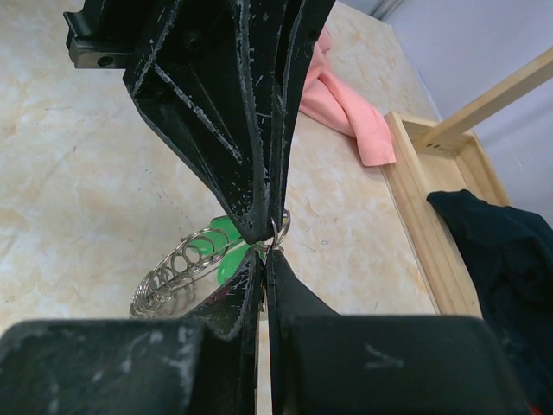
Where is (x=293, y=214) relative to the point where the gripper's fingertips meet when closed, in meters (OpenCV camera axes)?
(0.022, -0.015, 0.223)

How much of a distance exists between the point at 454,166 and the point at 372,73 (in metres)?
0.23

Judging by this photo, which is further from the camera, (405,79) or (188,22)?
(405,79)

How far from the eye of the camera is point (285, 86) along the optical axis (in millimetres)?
121

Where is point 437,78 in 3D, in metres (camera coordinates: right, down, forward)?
(0.331, -0.271, 0.689)

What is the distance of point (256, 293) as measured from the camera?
99mm

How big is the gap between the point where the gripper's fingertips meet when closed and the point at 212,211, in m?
0.18

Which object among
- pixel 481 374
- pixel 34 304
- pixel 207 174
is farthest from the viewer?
pixel 34 304

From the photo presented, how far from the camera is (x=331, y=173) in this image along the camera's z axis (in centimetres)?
43.4

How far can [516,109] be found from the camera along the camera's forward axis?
56.7 cm

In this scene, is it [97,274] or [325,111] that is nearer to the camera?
[97,274]

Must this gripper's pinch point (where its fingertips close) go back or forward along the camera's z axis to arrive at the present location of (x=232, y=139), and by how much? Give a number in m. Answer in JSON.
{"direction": "back", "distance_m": 0.019}

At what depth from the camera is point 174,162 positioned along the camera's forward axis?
0.32m

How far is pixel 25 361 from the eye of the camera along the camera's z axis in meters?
0.03

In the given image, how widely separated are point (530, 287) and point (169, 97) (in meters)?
0.46

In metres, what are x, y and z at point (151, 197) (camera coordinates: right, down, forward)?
(-0.109, -0.011, 0.295)

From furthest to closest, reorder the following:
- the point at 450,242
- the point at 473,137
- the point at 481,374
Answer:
the point at 473,137 → the point at 450,242 → the point at 481,374

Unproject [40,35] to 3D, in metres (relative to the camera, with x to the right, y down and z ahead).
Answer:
(-0.216, -0.160, 0.306)

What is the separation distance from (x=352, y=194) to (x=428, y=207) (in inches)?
3.86

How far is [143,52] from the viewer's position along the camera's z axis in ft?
0.40

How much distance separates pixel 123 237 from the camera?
269 mm

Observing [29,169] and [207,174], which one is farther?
[29,169]

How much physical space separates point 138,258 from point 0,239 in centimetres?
9.0

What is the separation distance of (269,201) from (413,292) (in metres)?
0.35

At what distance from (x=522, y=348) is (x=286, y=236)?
0.974 ft

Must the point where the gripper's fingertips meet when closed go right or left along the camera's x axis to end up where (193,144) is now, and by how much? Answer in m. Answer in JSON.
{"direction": "left", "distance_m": 0.031}

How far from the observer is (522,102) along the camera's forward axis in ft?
1.84
